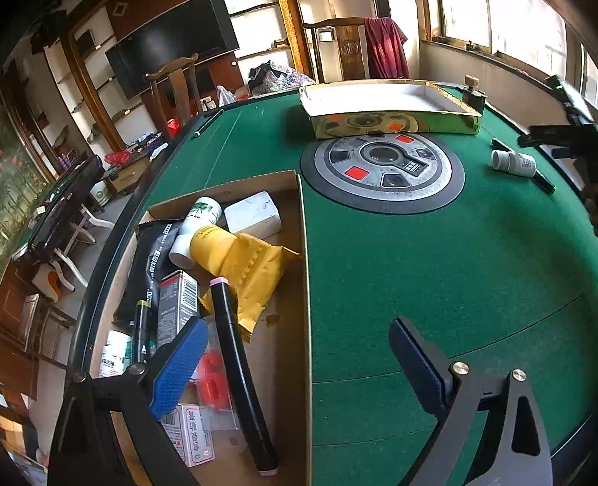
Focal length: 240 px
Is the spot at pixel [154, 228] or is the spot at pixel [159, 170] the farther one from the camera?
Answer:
The spot at pixel [159, 170].
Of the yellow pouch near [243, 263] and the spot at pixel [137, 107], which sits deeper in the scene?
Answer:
The spot at pixel [137, 107].
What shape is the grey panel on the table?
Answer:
Round, like a disc
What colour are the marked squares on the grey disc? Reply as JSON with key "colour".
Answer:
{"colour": "red"}
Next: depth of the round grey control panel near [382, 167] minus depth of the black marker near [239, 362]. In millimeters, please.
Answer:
139 millimetres.
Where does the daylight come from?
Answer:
Bright daylight comes in through the windows at the upper right.
